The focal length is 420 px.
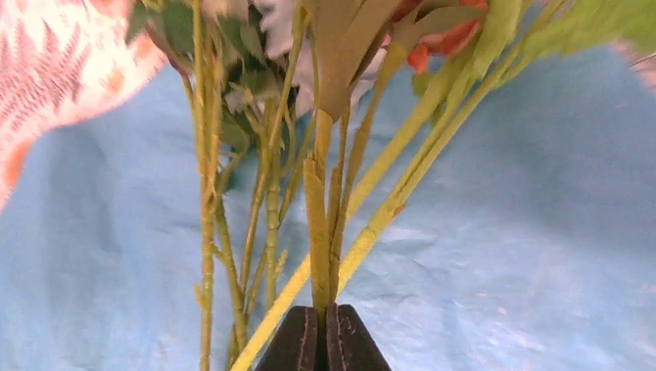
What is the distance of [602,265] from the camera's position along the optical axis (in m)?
0.181

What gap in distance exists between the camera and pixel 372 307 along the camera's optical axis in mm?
208

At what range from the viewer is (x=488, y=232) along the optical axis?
199 mm

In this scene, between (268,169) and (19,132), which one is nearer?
(268,169)

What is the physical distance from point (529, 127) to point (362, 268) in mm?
106

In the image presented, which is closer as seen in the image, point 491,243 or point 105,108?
point 491,243

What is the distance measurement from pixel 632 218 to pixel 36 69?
415 mm

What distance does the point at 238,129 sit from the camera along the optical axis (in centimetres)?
21.8

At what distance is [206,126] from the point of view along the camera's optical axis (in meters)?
0.201

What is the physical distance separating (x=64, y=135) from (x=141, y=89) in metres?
0.059

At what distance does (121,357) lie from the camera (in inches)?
9.66

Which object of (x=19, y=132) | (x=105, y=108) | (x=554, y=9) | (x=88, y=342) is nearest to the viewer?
(x=554, y=9)

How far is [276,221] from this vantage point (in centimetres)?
22.8

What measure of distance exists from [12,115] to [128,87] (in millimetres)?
119

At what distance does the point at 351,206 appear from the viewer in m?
0.222

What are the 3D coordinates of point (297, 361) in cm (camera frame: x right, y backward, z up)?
(-0.5, -6.7, -2.8)

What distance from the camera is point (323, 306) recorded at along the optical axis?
93 mm

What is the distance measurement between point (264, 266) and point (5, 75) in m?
0.300

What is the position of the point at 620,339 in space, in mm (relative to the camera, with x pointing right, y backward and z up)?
(119, -174, -63)

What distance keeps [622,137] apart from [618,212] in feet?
0.113

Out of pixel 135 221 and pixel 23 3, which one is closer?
pixel 135 221

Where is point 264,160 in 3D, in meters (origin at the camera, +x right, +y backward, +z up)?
(-0.034, -0.222, 0.014)

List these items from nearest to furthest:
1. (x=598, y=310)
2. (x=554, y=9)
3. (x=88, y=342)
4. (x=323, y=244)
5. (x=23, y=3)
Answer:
1. (x=323, y=244)
2. (x=598, y=310)
3. (x=554, y=9)
4. (x=88, y=342)
5. (x=23, y=3)
